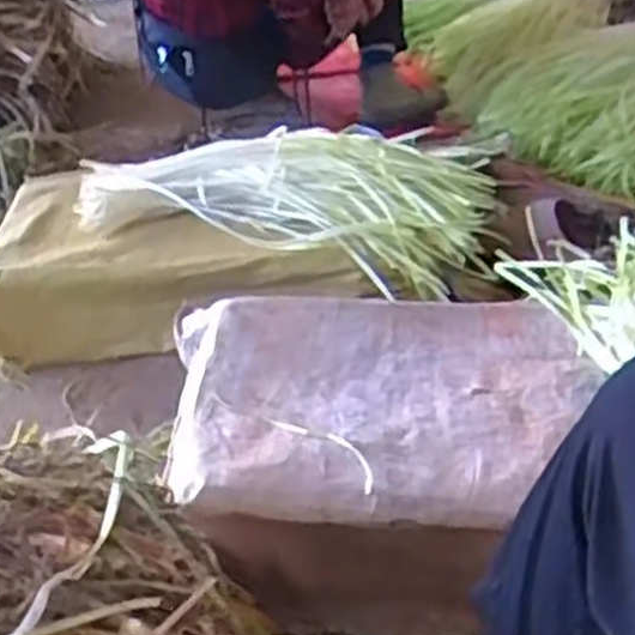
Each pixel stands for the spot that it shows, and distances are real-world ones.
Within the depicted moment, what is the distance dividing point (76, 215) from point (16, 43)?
0.625 metres

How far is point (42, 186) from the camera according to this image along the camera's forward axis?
1507 mm

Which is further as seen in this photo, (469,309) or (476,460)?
(469,309)

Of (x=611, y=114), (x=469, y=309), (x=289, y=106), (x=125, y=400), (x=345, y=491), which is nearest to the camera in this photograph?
(x=345, y=491)

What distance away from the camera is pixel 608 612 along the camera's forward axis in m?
0.527

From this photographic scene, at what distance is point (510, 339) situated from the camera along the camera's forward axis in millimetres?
1135

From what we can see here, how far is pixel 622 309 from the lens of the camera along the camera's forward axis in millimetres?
1103

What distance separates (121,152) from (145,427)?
851mm

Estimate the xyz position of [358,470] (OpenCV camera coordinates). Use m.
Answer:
(0.039, 0.145, 0.901)

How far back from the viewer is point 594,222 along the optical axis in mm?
1478

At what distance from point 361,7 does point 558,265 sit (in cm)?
59.9

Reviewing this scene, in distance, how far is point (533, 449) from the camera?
93.5 cm

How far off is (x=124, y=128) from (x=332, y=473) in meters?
1.309

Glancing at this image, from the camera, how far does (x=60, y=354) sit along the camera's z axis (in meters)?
1.383

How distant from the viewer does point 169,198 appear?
1388 mm

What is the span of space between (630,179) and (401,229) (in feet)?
1.774

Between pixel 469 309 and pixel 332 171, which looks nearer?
pixel 469 309

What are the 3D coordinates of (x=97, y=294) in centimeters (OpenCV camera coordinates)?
(-31.2, -3.3, 133.9)

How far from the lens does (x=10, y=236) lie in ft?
4.659

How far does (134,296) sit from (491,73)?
120.8cm

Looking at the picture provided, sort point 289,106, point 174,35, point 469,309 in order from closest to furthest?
point 469,309
point 174,35
point 289,106

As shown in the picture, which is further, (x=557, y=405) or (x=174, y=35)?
(x=174, y=35)

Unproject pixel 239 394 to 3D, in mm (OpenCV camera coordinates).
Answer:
(-85, 84, 1029)
